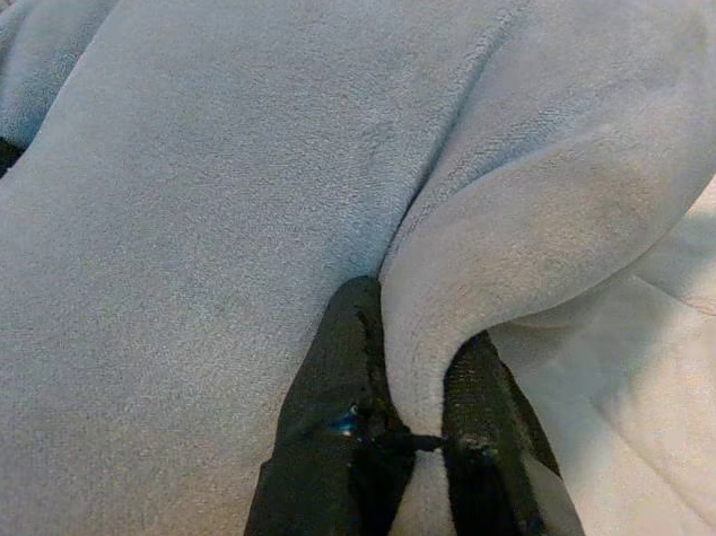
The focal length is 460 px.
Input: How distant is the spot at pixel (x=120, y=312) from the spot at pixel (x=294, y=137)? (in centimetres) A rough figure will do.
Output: About 5 centimetres.
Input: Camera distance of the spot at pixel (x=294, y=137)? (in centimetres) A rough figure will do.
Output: I'd estimate 10 centimetres.
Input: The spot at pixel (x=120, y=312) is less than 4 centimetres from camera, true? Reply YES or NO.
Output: NO
